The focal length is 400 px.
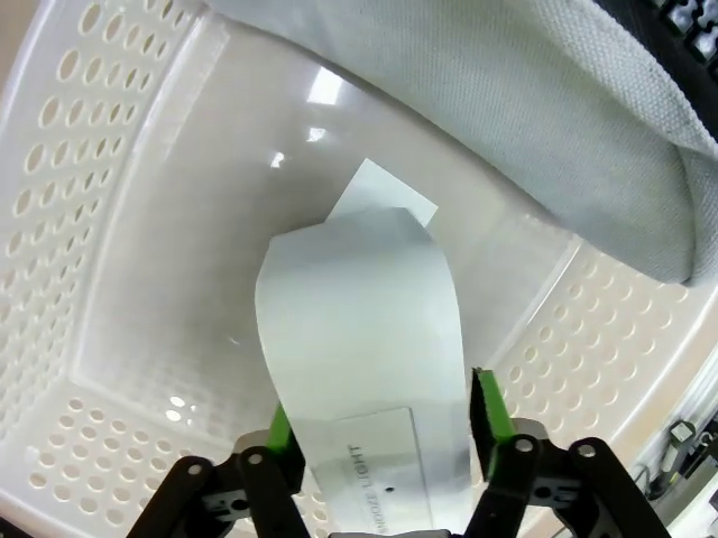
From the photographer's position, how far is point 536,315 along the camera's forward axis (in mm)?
188

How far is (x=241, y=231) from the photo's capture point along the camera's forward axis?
0.492 feet

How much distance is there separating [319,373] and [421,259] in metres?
0.03

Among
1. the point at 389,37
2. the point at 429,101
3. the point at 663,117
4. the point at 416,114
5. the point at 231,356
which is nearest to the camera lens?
the point at 663,117

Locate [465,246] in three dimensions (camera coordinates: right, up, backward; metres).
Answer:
(0.042, 0.019, -0.168)

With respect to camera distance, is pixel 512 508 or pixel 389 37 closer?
pixel 512 508

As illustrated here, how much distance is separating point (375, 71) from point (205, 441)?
0.18 metres

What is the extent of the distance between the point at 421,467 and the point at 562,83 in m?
0.10

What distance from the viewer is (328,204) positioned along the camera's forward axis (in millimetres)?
152

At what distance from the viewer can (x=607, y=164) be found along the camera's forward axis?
95 mm

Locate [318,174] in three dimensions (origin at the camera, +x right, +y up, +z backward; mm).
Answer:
(-18, 43, -146)

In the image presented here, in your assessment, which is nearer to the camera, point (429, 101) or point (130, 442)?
point (429, 101)

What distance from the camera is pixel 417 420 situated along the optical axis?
9.4 centimetres

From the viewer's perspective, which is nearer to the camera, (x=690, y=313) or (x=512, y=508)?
(x=512, y=508)

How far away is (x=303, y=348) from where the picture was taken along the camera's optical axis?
8.6 cm

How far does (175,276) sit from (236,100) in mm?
73

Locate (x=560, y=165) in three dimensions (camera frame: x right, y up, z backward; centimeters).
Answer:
(5.7, 3.7, -10.7)

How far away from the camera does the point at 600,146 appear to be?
91 mm

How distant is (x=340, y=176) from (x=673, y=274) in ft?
0.41

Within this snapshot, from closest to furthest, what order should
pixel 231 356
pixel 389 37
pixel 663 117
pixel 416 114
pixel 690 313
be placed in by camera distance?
pixel 663 117 → pixel 389 37 → pixel 416 114 → pixel 231 356 → pixel 690 313

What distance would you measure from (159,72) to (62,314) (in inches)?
3.92

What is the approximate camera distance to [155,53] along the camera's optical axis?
0.339 ft

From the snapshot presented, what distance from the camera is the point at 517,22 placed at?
0.07m
